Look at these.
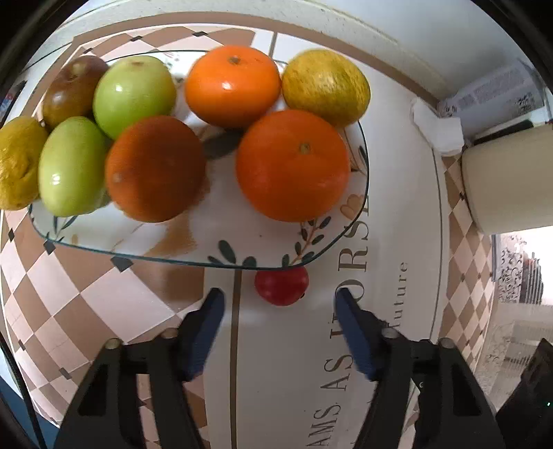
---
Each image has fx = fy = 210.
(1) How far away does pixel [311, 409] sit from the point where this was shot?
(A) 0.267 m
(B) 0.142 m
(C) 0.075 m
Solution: (B) 0.142 m
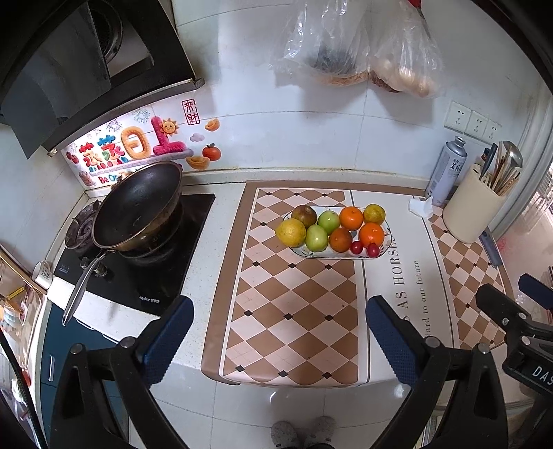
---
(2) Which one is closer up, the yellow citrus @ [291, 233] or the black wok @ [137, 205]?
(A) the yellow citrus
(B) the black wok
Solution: (A) the yellow citrus
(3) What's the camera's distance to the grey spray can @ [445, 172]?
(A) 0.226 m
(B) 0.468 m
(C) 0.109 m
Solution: (B) 0.468 m
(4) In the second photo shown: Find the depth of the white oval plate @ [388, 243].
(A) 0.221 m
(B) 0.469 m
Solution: (B) 0.469 m
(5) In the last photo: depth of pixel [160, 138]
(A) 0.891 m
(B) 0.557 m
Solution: (B) 0.557 m
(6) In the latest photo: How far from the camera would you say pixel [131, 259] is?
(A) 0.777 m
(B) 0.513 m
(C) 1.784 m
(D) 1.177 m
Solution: (B) 0.513 m
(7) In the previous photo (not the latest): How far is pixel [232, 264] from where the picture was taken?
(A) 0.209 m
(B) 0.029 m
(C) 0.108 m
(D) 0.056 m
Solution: (C) 0.108 m
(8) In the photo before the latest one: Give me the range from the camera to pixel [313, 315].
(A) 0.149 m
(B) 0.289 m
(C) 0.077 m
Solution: (A) 0.149 m
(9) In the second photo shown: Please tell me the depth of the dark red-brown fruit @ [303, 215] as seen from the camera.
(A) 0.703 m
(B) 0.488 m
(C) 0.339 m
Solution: (B) 0.488 m
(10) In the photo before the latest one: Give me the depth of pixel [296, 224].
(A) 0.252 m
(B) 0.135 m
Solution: (B) 0.135 m
